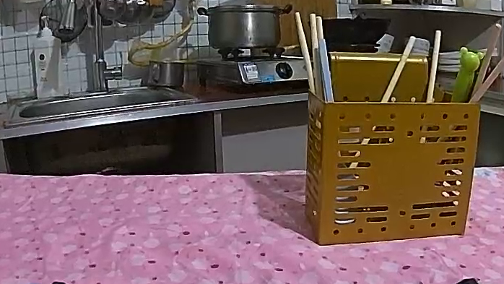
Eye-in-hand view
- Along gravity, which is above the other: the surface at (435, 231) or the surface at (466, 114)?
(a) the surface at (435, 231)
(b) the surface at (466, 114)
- b
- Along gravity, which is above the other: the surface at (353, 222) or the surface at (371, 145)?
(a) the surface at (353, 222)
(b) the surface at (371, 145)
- b
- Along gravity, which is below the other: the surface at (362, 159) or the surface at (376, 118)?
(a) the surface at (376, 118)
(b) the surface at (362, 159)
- b
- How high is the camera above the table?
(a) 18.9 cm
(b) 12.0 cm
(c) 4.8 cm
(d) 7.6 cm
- a
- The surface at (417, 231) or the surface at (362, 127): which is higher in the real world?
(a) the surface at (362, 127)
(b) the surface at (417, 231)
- a
